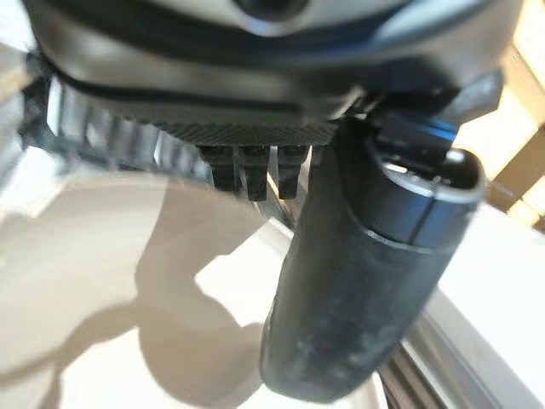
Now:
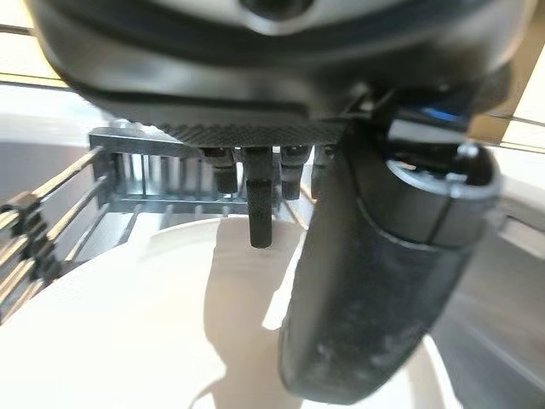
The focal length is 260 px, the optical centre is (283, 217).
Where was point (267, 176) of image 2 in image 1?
moved
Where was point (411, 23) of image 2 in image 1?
on the gripper
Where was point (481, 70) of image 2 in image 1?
on the gripper
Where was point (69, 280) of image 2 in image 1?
out of view
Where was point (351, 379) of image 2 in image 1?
on the gripper
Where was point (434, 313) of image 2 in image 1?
on the gripper
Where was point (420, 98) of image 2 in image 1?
on the gripper
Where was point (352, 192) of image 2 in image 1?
on the gripper
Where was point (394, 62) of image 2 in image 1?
on the gripper
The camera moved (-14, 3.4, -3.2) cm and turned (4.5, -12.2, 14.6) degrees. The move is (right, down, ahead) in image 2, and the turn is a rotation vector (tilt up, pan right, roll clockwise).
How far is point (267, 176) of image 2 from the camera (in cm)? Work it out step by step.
Same point in image 1: it moved, so can't triangulate
Depth by eye ≈ 12.6 cm
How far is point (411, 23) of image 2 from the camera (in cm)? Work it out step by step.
Same point in image 1: it moves with the camera, so can't triangulate
Depth by eye ≈ 4.3 cm
